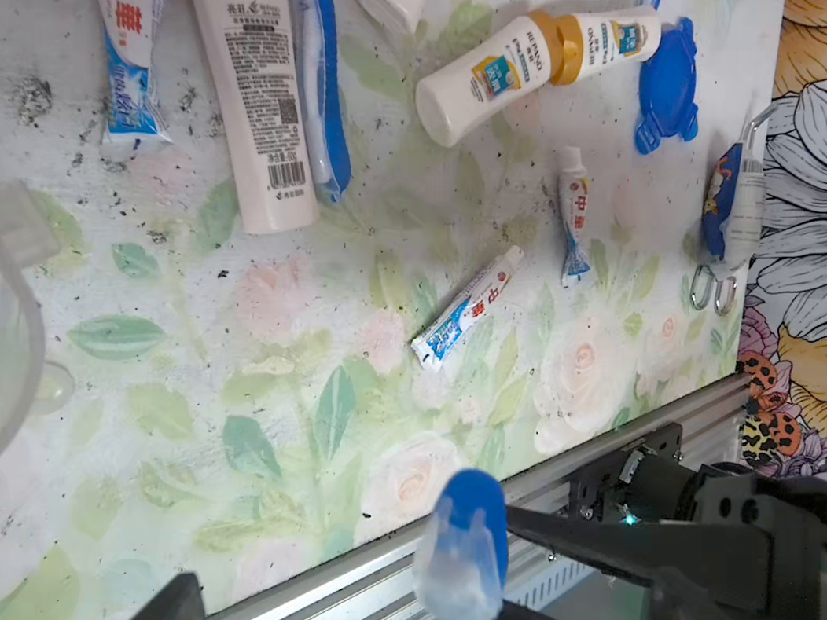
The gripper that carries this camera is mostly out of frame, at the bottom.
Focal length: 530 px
(1) Please say if the white bottle is on the left or right of the tool.
Solution: left
(2) What vertical correction in the tool frame aligns the tool tip with the white bottle (centimetres)?
Solution: 6.4 up
(3) What's the approach-axis offset to the white bottle from the fingertips (centimetres)? Leave out the unit.
Solution: 18.3
